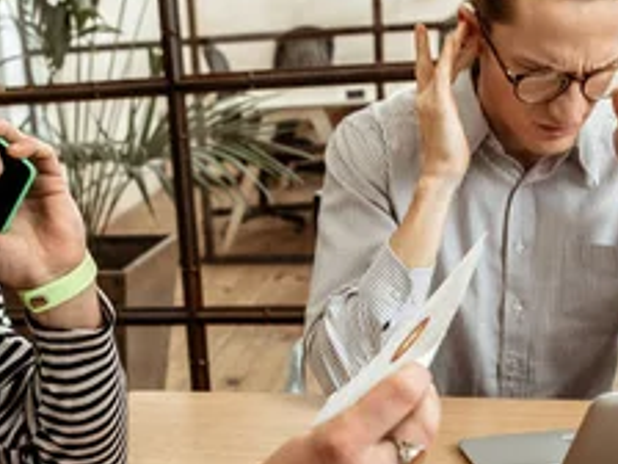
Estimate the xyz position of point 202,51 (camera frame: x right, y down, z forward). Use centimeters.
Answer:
(-22, -36, 227)

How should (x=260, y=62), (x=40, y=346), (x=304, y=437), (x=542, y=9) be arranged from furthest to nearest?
(x=260, y=62)
(x=542, y=9)
(x=40, y=346)
(x=304, y=437)

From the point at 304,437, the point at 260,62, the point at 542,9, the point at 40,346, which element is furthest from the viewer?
the point at 260,62

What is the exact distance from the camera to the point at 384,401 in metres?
0.71

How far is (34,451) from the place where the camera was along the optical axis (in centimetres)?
118

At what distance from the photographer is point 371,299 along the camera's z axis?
1.49 meters

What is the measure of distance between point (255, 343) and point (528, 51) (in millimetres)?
1391

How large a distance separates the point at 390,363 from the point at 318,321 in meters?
0.81

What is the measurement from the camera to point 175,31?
2173mm

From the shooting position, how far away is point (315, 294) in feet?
5.30

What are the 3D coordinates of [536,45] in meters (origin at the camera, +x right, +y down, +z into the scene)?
(0.29, -0.24, 1.52)

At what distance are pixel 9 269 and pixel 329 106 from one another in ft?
3.61

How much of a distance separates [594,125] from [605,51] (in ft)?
0.62

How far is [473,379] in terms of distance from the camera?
1701mm

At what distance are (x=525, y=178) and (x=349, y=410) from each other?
1029mm

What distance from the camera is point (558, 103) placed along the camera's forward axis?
1.53 m

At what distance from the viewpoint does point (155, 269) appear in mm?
2399

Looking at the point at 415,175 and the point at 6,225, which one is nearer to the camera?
the point at 6,225

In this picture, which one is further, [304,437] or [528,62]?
[528,62]

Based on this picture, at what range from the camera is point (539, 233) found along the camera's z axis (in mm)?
1679

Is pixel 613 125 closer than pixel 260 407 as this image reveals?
No

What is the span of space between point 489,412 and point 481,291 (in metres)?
0.36

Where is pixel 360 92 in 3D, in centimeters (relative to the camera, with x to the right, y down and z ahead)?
(9, -26, 218)
